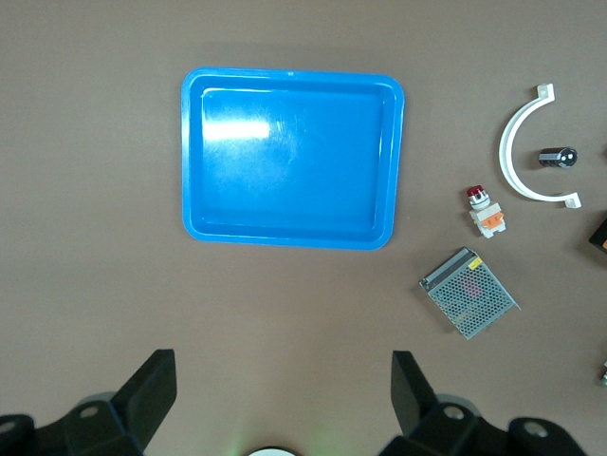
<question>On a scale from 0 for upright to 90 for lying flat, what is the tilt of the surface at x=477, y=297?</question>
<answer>~88 degrees.</answer>
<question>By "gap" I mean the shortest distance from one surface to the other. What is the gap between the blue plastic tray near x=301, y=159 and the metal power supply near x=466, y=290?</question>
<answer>~9 cm.</answer>
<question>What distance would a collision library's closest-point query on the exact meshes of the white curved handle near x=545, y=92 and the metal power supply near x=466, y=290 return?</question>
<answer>~11 cm.</answer>
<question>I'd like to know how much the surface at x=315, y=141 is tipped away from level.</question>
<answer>~0 degrees.</answer>
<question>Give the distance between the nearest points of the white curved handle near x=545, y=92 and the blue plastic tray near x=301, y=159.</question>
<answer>~16 cm.</answer>
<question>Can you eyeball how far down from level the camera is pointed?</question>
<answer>~79 degrees.</answer>
